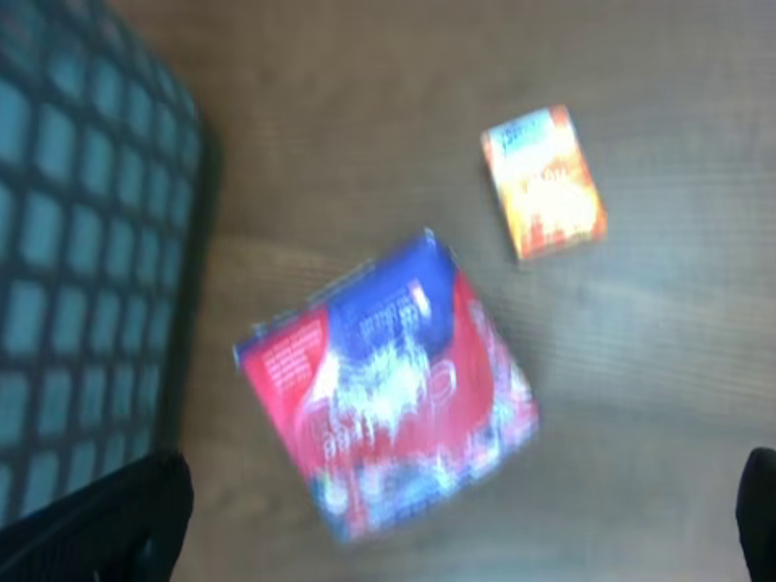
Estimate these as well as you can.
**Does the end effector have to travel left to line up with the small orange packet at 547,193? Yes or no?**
No.

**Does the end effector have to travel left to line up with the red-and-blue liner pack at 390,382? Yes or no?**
Yes.

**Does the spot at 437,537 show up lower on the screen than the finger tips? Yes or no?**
Yes.

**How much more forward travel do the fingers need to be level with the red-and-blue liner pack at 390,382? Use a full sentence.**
The fingertips would draw even with the red-and-blue liner pack at 390,382 after a forward move of 0.151 m.

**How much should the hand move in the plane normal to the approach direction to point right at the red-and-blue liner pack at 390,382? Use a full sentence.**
In the gripper's own frame, pointing the fingers straight at the red-and-blue liner pack at 390,382 calls for a shift of 0.032 m to the left and 0.088 m down.

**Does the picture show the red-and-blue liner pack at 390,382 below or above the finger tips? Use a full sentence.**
In the picture, the red-and-blue liner pack at 390,382 is above the finger tips.

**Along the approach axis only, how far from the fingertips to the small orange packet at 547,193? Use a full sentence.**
The small orange packet at 547,193 lies ahead of the gripper tips, along the gripper axis, by 0.222 m.

